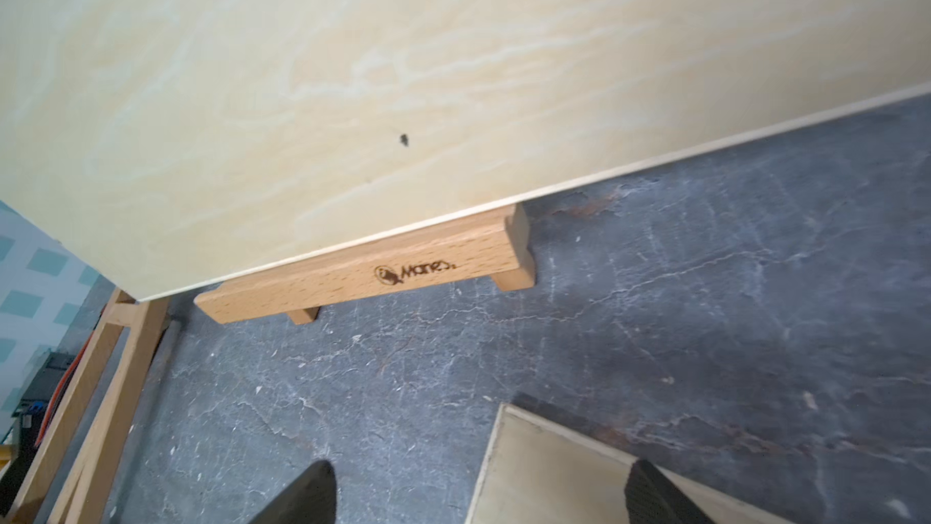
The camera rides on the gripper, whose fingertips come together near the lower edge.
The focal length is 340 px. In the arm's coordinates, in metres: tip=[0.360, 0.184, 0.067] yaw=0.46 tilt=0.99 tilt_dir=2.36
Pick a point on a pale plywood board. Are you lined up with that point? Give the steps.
Pale plywood board: pixel (206, 124)
Where the gripper would land if lowered vertically: (548, 484)
Error right in the image ≈ -0.097 m
Error up in the image ≈ 0.120 m
Image right, in the arm's axes = (cos(yaw), sin(yaw)) = (cos(0.46), sin(0.46)) = (0.896, 0.444)
Image up, in the arm's axes = (-sin(yaw), cos(yaw)) = (-0.444, 0.896)
Move = error right · image right + error up · image up = -0.097 · (0.896, 0.444) + 0.120 · (-0.444, 0.896) = (-0.140, 0.064) m
Target = tip + move = (0.360, 0.184) + (-0.140, 0.064) = (0.220, 0.248) m
Length of the move = √((-0.140)² + 0.064²) = 0.154 m
Lined up (within 0.02 m)? 0.154 ≥ 0.02, so no
